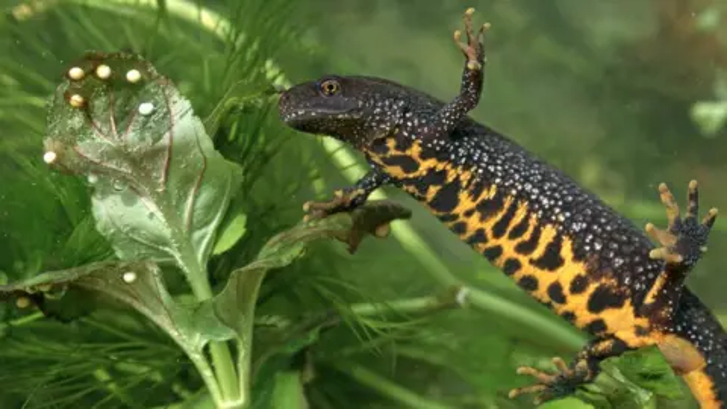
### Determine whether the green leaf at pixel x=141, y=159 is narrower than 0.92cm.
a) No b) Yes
a

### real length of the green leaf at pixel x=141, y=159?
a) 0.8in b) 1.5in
b

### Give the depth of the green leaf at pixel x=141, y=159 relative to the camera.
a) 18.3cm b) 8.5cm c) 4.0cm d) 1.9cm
a

